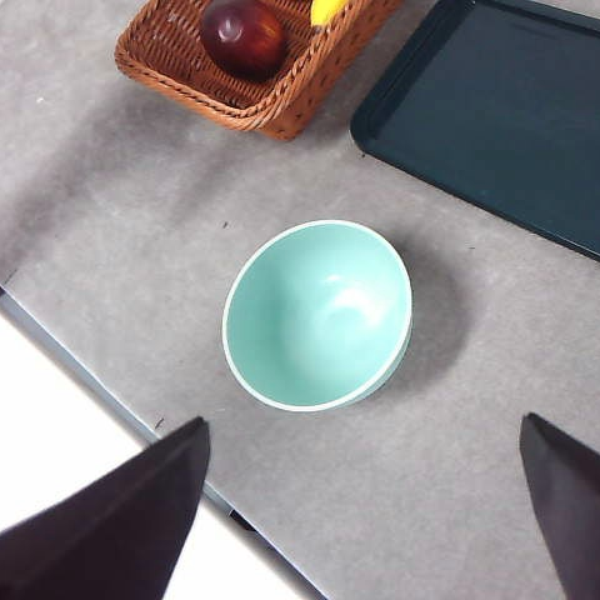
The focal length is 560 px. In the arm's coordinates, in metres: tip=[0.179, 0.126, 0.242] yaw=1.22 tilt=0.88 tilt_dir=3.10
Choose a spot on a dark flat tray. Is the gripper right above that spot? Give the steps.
Dark flat tray: at (569, 124)
Where the gripper would land: (498, 520)
Gap right in the picture: about 0.072 m
Gap up in the picture: about 0.249 m
Picture right, in the arm's axes = (cos(yaw), sin(yaw)) = (cos(1.22), sin(1.22)) = (0.344, 0.939)
Picture up, in the arm's axes = (-sin(yaw), cos(yaw)) = (-0.939, 0.344)
Move = gap right * picture right + gap up * picture up = 0.072 * (0.344, 0.939) + 0.249 * (-0.939, 0.344) = (-0.209, 0.153) m
Goal = tip + move = (0.179, 0.126) + (-0.209, 0.153) = (-0.030, 0.279) m
Distance to move = sqrt((-0.209)^2 + 0.153^2) = 0.259 m
Lined up (within 0.02 m)? 0.259 >= 0.02, so no
